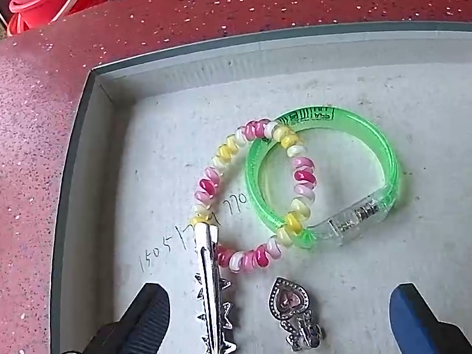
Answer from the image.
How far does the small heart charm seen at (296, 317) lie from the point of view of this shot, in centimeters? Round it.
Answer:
15 centimeters.
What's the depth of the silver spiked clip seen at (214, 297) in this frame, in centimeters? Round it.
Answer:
15 centimeters.
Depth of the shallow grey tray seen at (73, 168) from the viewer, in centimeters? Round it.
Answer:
16 centimeters.
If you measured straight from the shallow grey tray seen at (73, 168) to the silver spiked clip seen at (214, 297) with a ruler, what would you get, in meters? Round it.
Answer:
0.10 meters.
